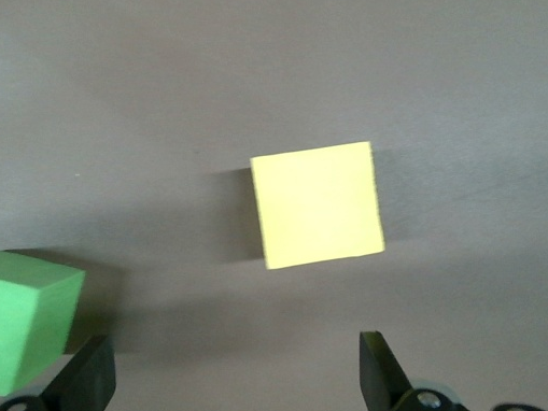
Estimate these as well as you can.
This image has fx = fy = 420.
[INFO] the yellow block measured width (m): 0.063
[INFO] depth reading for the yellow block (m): 0.221
